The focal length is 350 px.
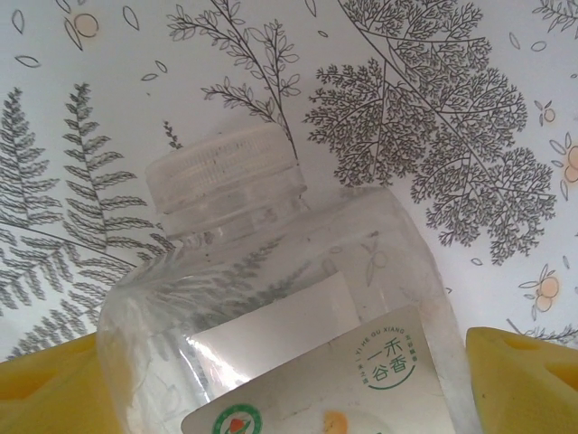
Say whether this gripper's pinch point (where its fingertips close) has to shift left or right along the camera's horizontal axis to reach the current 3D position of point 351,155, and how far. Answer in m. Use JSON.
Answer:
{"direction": "right", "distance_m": 0.021}

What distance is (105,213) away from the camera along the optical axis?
120 mm

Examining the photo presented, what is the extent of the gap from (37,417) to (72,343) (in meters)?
0.024

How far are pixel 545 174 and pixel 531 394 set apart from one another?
0.120 m

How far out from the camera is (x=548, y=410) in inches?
2.57

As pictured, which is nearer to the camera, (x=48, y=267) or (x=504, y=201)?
(x=48, y=267)

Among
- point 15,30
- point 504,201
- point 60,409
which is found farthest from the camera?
point 504,201

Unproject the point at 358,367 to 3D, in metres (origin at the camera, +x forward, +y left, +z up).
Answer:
(0.089, -0.017, -0.038)

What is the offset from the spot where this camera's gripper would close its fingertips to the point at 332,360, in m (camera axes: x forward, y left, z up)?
(-0.006, -0.008, -0.001)

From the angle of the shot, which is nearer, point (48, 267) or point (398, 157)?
point (48, 267)

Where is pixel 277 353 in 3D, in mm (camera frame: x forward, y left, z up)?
(84, 3, -33)

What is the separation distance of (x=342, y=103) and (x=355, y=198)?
0.120 feet

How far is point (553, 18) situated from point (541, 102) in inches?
1.39

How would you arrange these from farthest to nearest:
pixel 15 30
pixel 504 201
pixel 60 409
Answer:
1. pixel 504 201
2. pixel 15 30
3. pixel 60 409

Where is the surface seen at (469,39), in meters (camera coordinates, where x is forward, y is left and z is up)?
(0.143, -0.072, 0.073)

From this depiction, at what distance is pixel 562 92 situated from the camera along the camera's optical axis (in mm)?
153

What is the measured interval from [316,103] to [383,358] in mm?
90

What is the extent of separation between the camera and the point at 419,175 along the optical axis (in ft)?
0.467

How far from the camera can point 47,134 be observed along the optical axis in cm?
11.5

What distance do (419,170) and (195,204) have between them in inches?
3.50

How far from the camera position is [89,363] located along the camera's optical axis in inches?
2.93

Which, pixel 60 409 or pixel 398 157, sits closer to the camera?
pixel 60 409

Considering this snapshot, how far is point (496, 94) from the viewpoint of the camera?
5.78 inches

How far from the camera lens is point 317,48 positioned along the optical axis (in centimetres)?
13.0

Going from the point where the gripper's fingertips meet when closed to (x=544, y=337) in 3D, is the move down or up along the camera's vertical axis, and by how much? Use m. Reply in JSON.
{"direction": "down", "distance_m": 0.021}

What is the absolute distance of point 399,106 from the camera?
0.139 m

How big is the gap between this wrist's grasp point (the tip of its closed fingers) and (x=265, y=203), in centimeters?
5.4
